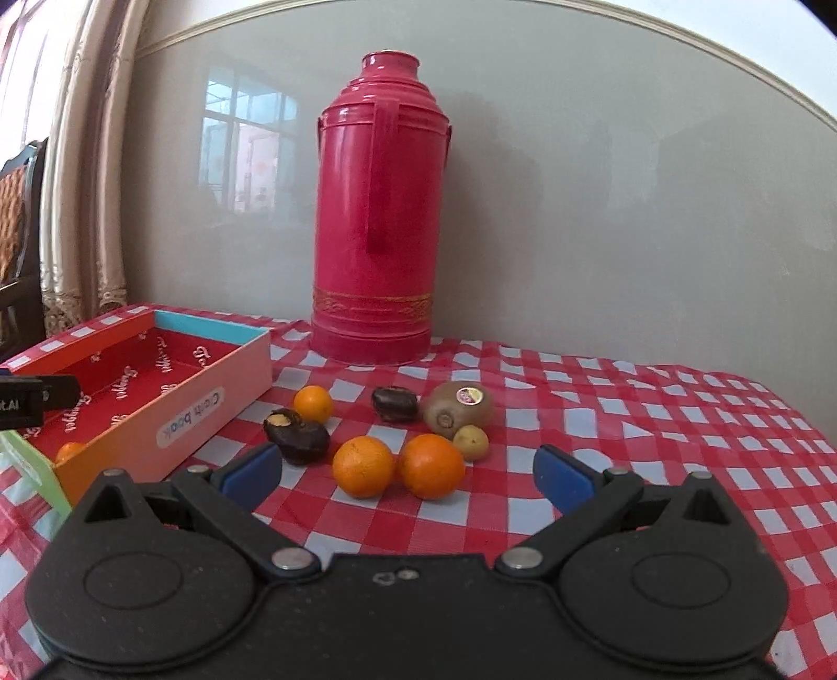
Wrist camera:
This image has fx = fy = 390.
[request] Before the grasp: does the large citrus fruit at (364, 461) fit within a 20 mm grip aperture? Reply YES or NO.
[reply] NO.
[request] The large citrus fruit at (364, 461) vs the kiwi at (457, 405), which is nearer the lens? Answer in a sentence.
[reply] Of the large citrus fruit at (364, 461) and the kiwi at (457, 405), the lower depth value goes to the large citrus fruit.
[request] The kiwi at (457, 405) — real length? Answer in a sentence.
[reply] The object referred to as the kiwi at (457, 405) is roughly 54 mm long.
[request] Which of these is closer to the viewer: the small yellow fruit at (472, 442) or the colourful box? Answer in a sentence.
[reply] Looking at the small yellow fruit at (472, 442) and the colourful box, what sits nearer the lens is the small yellow fruit.
